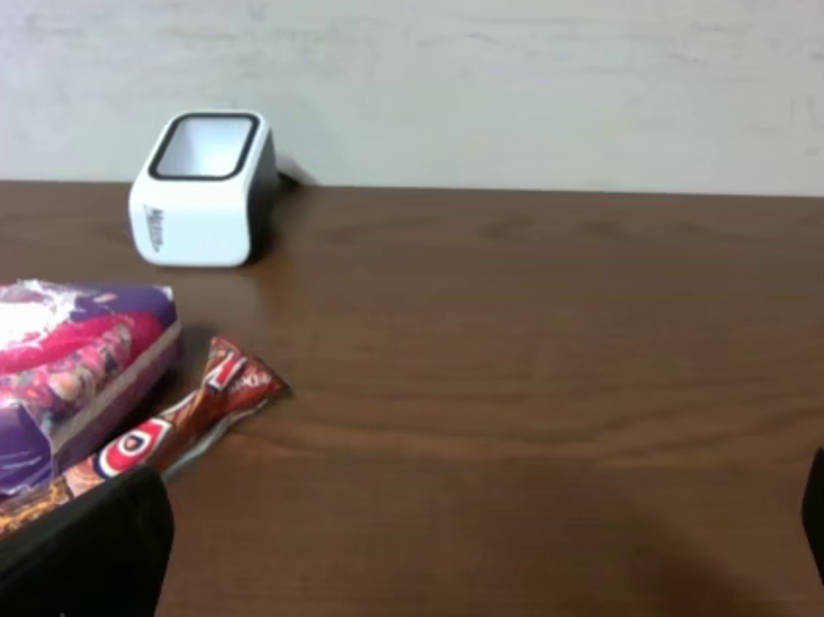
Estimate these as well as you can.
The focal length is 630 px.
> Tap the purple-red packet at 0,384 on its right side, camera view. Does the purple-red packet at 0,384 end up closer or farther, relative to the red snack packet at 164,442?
Farther
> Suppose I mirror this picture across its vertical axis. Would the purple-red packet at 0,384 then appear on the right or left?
Right
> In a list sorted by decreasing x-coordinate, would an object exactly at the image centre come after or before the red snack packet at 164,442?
Before
